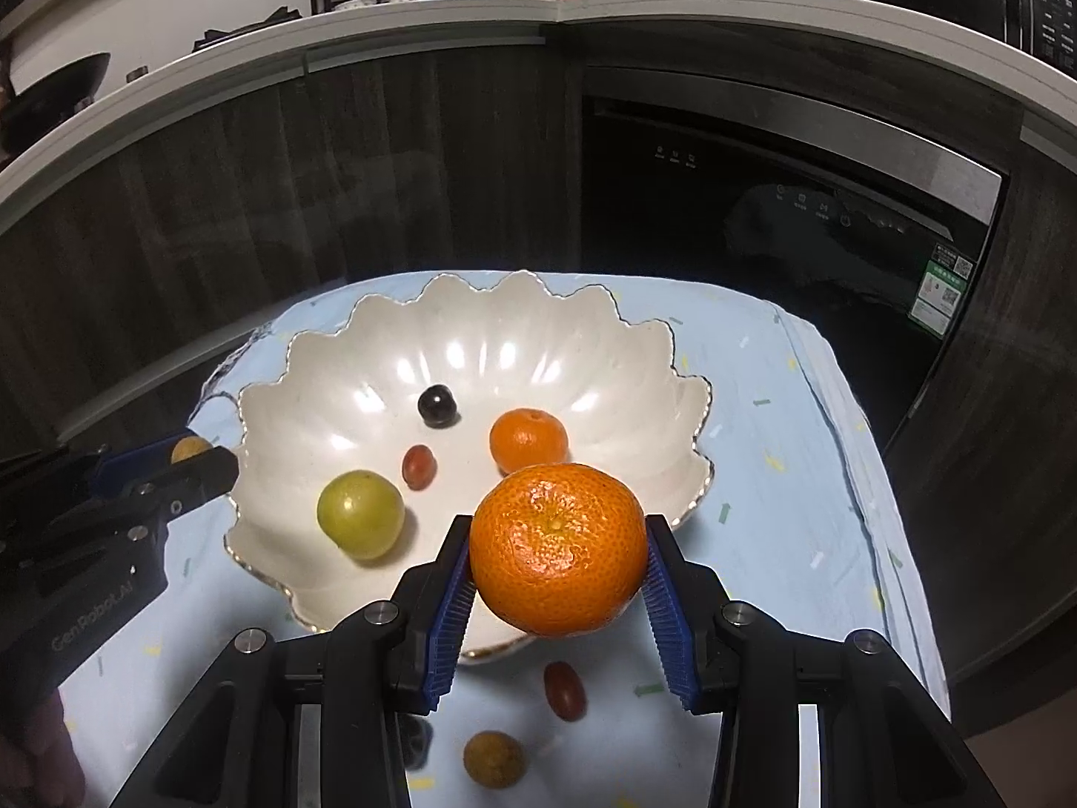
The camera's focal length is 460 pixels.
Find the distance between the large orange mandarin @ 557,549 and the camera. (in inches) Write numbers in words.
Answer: four inches
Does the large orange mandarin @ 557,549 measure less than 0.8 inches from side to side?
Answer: no
